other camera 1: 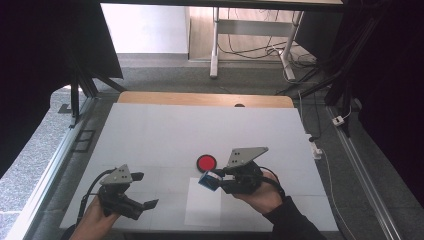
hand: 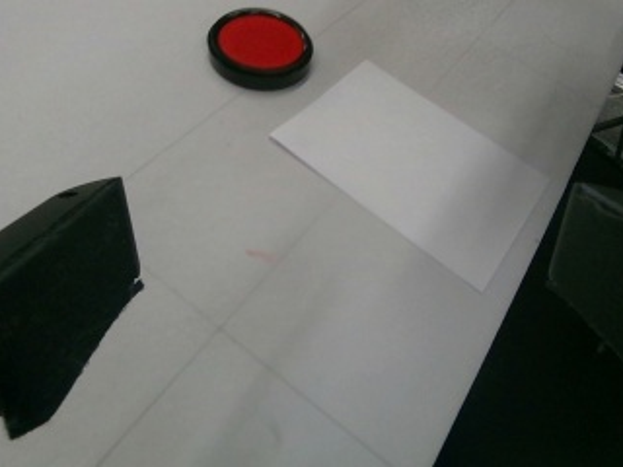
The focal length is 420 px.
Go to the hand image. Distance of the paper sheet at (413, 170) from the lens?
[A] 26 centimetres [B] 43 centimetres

A

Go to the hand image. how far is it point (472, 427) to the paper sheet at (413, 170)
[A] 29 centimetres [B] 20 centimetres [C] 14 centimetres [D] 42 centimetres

C

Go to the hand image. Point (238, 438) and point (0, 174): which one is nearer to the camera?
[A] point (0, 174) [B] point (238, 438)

B

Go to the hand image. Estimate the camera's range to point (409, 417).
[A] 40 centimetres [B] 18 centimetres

B

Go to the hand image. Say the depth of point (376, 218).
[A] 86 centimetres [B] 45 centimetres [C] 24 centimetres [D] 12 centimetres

C

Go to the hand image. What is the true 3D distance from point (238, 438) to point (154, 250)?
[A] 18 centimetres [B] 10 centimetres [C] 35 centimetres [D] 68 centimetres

B

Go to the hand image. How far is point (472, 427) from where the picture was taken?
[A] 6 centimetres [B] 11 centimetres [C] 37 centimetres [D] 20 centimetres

D

